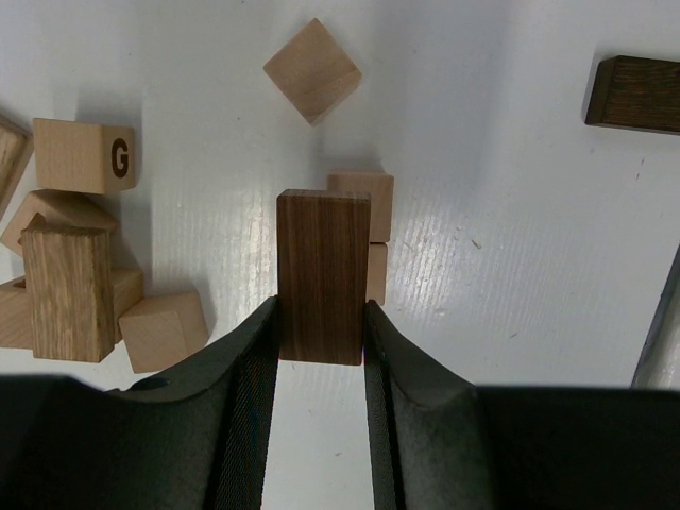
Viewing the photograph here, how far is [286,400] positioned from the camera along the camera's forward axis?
0.241 metres

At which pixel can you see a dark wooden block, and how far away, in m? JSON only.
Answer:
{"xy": [322, 274], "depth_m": 0.136}

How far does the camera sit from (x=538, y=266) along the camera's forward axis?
0.222m

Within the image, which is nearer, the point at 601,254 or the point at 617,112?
the point at 617,112

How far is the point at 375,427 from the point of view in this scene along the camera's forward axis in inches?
3.93

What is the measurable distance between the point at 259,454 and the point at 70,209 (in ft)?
0.495

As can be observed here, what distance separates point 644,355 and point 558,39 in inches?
7.05

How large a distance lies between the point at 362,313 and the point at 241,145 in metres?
0.114

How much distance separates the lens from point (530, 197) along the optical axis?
0.697ft

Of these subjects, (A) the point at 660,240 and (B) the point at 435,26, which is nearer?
(B) the point at 435,26

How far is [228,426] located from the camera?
80 millimetres

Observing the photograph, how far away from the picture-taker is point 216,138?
204 millimetres

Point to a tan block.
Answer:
[9, 157]

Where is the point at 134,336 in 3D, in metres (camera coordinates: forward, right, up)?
(0.199, -0.098, -0.038)

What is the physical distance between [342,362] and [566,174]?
15.3 cm

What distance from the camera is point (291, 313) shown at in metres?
0.141

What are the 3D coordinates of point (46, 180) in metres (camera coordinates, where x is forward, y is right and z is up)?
(0.180, -0.128, 0.034)

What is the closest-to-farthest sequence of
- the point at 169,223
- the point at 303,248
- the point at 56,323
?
the point at 303,248 < the point at 56,323 < the point at 169,223

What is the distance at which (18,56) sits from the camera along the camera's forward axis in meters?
0.194
